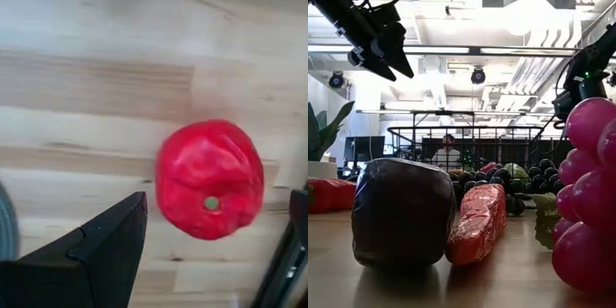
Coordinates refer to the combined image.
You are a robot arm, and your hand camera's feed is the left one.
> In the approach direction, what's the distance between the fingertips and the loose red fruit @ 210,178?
2.7 cm
